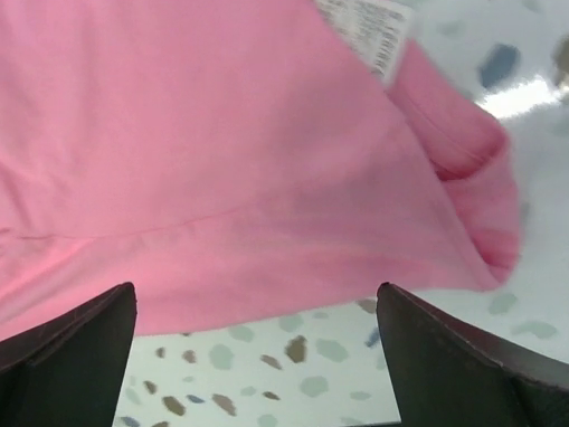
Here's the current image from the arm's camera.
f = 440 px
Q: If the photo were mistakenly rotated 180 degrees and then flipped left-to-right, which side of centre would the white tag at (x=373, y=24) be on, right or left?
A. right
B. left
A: A. right
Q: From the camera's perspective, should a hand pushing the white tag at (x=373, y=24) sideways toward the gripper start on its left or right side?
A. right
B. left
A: A. right
